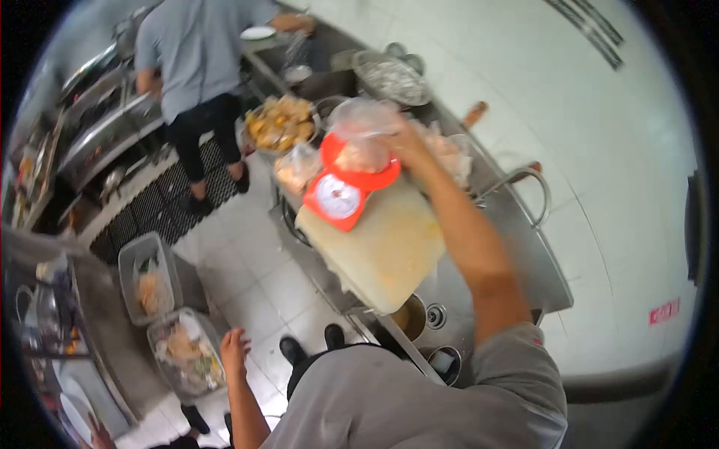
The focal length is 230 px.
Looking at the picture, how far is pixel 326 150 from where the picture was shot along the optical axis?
0.447 m

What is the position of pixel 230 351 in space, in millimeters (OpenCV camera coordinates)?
(-267, 273, 402)

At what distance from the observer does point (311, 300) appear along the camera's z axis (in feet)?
4.175

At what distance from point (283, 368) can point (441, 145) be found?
50.94 inches

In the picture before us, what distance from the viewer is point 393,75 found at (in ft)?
2.168

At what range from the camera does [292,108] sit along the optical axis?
0.569m

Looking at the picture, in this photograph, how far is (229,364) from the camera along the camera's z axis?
371 mm

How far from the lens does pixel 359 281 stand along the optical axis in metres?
0.539

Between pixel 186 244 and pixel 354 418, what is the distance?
144.6 cm

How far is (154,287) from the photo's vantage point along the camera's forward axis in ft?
2.332

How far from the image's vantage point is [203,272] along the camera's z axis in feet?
3.765

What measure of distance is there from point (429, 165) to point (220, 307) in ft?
4.318

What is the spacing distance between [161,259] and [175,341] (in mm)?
355

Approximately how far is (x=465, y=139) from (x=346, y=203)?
1.500 ft

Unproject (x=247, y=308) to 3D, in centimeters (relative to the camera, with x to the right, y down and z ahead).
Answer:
(-60.1, 46.5, 117.3)

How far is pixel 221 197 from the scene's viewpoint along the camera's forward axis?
1353 mm

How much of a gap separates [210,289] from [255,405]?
1.008 m

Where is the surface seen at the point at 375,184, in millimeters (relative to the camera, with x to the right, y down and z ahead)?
(49, -88, 464)
